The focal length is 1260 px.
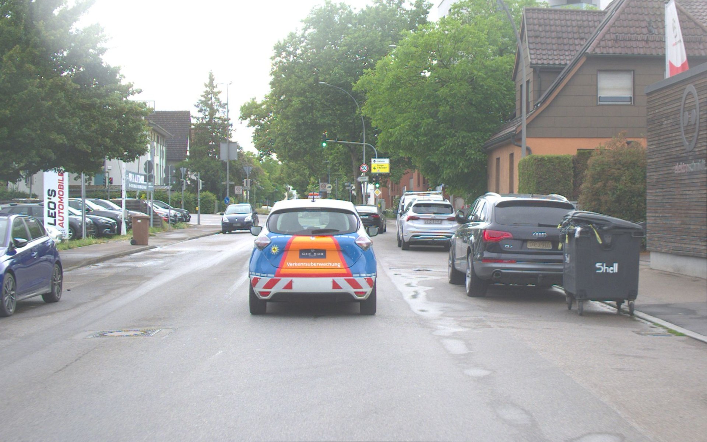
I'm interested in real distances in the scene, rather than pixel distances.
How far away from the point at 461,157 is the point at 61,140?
23839 mm

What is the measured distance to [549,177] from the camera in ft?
125

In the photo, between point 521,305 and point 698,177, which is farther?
point 698,177

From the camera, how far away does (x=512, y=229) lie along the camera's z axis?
65.3 feet

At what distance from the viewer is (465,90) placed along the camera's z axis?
50.1m

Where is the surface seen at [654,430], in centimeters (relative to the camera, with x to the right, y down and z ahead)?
(211, 148, 878)

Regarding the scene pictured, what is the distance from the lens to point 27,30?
99.7 feet

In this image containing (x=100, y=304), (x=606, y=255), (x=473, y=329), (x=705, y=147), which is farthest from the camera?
(x=705, y=147)

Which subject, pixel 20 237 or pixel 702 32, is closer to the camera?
pixel 20 237

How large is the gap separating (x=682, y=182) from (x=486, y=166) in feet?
86.4

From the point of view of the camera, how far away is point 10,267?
17427mm

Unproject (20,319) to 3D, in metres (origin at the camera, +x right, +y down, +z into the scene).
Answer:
(-4.57, 1.41, 17.41)

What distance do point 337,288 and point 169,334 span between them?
7.34ft

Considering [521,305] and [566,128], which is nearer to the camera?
[521,305]

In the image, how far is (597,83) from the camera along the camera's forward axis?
139 ft

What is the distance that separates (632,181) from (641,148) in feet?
4.85

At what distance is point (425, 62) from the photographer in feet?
167

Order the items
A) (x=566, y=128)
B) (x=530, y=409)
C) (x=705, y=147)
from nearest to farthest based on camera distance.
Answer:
(x=530, y=409) → (x=705, y=147) → (x=566, y=128)

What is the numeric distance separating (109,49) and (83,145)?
252 centimetres

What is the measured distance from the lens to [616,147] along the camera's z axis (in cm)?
3591

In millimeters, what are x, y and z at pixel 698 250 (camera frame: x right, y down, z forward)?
(6514, 634, 23661)

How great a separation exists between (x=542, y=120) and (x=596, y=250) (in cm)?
2493

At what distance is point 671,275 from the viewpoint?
25573 millimetres
